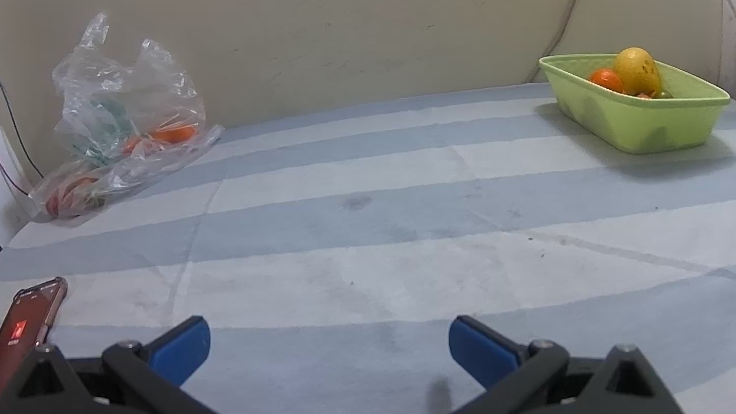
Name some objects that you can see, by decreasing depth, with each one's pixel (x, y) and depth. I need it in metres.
clear plastic bag: [125, 129]; 0.442 m
yellow fruit: [638, 71]; 0.278 m
orange tomato: [606, 78]; 0.243 m

